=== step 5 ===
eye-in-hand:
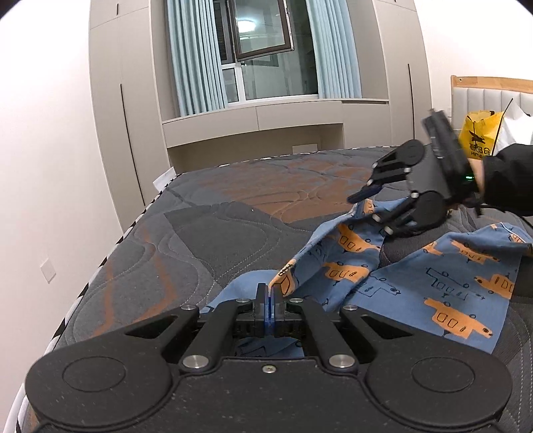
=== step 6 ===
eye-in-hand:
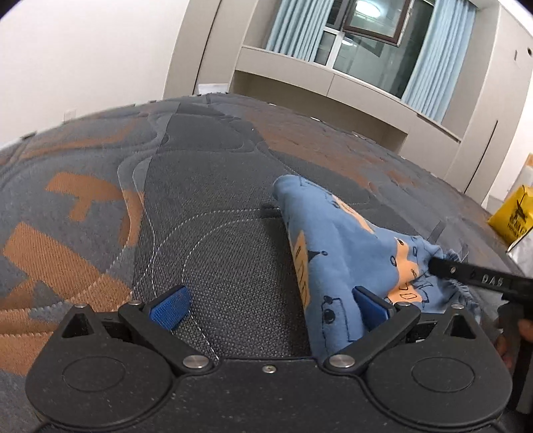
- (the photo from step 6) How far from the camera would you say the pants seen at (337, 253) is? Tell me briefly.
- Depth: 15 cm.
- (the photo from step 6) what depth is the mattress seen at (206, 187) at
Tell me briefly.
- 27 cm.
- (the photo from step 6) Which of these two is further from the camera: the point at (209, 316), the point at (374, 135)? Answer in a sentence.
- The farther one is the point at (374, 135).
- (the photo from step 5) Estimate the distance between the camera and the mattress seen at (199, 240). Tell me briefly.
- About 50 cm.
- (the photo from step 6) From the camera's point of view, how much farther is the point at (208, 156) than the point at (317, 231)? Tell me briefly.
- Roughly 18 cm.
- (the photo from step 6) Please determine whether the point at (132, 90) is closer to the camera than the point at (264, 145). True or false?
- false
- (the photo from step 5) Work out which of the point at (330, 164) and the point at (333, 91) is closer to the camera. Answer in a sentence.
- The nearer one is the point at (330, 164).
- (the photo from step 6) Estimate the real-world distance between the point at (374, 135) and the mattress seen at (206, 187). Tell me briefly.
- Best guess: 209 cm.
